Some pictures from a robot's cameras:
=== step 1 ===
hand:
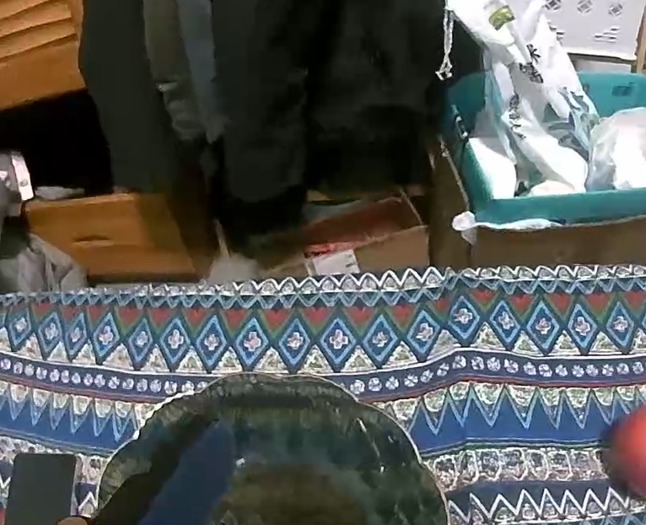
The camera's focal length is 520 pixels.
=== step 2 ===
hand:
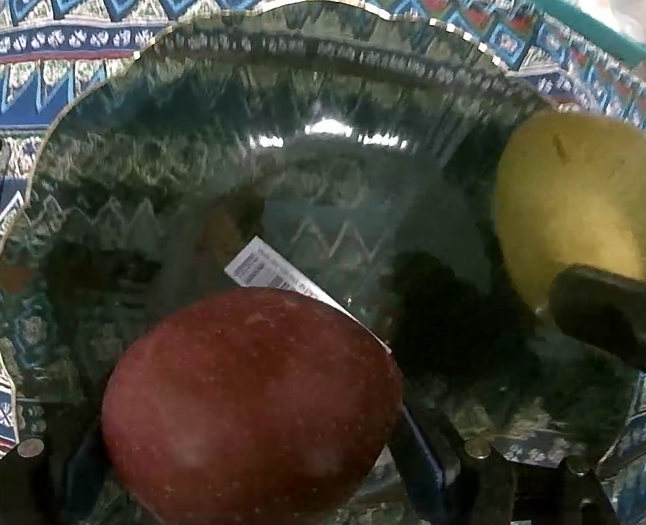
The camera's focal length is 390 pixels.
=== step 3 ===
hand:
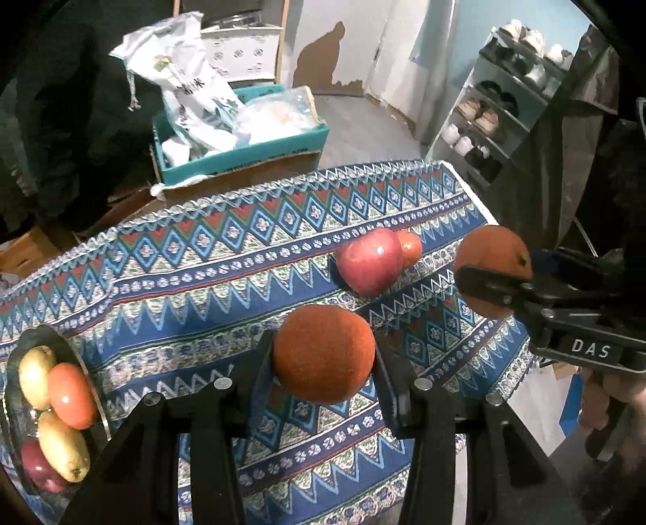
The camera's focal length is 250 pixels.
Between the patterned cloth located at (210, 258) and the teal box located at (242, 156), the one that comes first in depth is the patterned cloth.
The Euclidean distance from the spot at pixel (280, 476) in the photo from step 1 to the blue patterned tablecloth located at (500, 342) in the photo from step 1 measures 194 mm.
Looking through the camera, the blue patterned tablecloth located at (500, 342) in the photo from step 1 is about 374 mm away.
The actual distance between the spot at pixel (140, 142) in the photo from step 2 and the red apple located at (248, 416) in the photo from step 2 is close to 136 mm.
